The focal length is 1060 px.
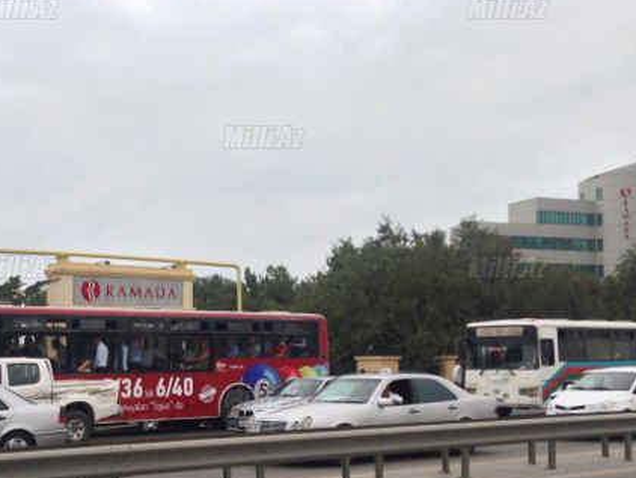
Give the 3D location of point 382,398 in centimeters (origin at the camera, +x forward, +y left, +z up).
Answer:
(1758, -105, -264)

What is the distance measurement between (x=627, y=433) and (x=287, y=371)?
11.4 m

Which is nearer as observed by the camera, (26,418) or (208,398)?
(26,418)

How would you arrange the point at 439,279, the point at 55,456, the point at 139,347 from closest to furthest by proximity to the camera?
the point at 55,456 < the point at 139,347 < the point at 439,279

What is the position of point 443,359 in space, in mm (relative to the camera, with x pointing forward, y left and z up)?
(41290, -4837, -4665)

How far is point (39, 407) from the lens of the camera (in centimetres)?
1595

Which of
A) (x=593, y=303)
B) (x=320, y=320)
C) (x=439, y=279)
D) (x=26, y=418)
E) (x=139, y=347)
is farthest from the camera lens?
(x=593, y=303)

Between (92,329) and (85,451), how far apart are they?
13.3m

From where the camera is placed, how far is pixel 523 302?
64.2 m

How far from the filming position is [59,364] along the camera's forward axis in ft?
75.4

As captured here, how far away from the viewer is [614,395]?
22.6 meters

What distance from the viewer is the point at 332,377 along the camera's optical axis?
64.3 feet

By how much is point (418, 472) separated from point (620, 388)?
9134 millimetres

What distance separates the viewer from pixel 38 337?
22.7 metres

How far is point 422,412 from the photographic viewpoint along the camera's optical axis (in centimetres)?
1818

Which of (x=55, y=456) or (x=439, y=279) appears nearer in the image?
(x=55, y=456)

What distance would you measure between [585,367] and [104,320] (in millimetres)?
15447

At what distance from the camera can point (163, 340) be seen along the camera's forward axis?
81.1 ft

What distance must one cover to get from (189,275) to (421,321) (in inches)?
1184

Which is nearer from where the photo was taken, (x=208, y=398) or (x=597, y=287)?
(x=208, y=398)

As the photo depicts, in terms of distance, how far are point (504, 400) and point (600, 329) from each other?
175 inches

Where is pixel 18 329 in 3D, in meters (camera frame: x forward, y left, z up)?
(22.32, 6.38, -1.93)

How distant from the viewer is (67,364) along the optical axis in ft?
75.8
